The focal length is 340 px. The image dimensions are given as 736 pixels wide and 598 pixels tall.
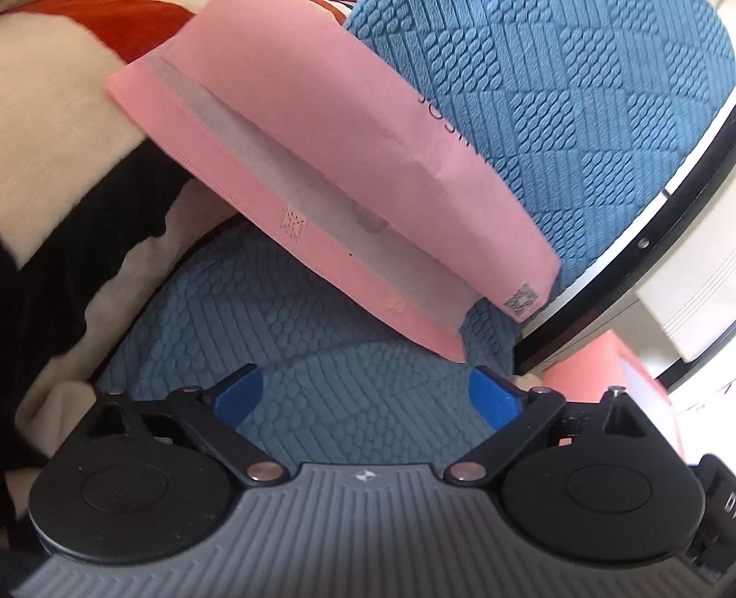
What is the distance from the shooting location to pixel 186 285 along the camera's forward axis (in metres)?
0.237

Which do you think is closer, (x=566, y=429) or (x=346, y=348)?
(x=566, y=429)

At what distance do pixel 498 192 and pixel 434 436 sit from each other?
0.685 ft

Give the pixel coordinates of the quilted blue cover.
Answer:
(574, 115)

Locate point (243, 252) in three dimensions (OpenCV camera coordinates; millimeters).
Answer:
(-106, -39, 281)

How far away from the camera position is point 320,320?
0.283m

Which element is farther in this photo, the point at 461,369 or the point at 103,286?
the point at 461,369

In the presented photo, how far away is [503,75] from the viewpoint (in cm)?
21.8

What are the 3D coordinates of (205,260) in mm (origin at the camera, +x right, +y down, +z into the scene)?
(-131, -31, 258)

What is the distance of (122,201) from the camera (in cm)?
14.6

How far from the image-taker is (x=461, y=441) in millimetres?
279

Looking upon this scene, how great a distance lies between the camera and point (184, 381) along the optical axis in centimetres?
19.9

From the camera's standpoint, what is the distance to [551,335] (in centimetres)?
39.0

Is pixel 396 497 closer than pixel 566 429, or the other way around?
pixel 396 497

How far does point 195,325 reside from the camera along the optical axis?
225 millimetres

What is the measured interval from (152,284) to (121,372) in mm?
68

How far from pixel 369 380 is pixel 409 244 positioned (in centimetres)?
12.5

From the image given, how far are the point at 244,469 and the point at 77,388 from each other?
6.97 inches
